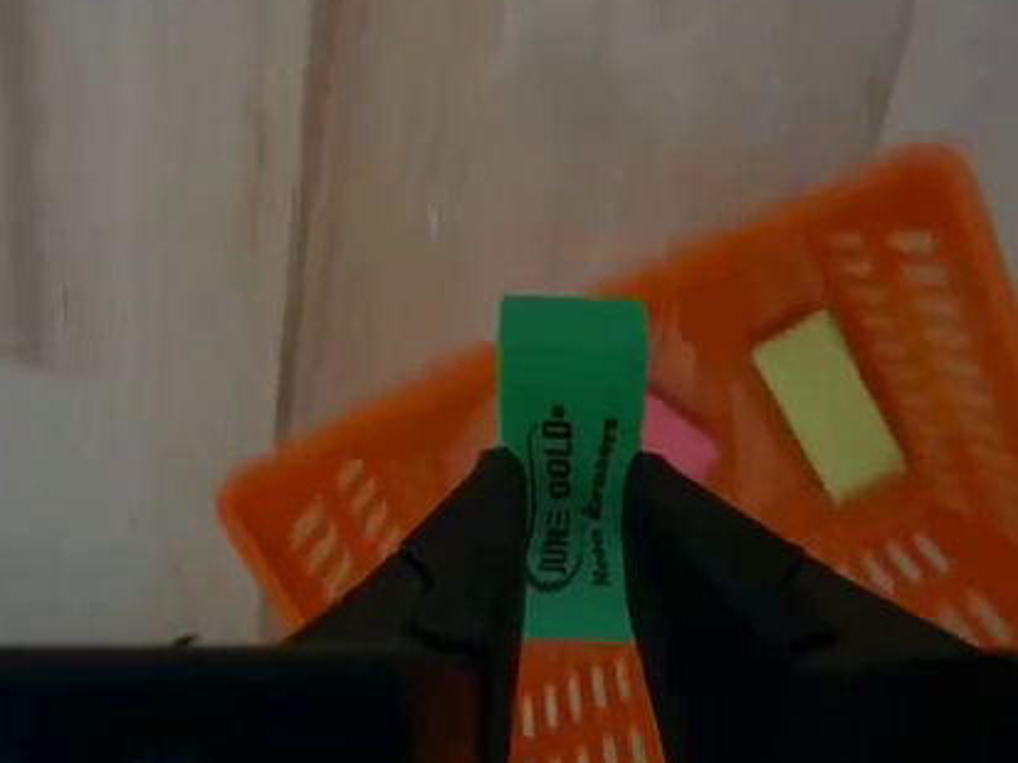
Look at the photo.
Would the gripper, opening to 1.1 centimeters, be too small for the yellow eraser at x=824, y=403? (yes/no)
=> Yes
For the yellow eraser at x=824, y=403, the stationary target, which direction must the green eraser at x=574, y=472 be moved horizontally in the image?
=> Right
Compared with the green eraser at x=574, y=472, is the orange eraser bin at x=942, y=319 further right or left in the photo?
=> Right
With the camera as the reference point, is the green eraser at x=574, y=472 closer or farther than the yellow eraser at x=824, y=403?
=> Closer
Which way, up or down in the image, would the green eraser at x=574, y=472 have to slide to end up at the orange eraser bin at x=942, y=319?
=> Up
